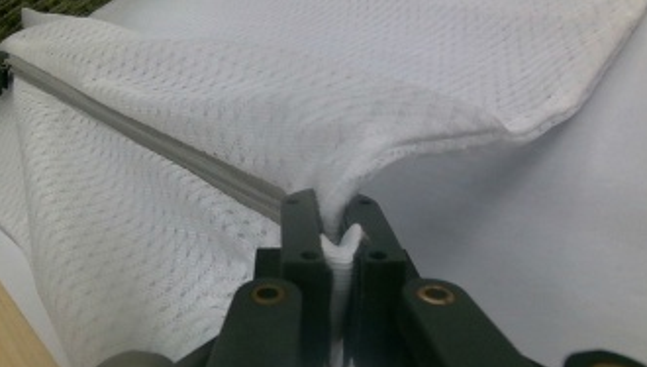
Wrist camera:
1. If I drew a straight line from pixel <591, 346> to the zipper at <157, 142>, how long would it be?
~17.9 cm
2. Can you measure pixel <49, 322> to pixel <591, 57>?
~28.8 cm
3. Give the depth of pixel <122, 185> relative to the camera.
~18.1 cm
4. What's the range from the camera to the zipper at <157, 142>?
~18.3 cm
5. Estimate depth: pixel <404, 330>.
~6.8 cm
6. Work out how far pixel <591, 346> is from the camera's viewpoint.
~14.3 cm
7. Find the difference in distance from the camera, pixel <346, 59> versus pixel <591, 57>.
~4.3 cm
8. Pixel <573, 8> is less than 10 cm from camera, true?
Nope
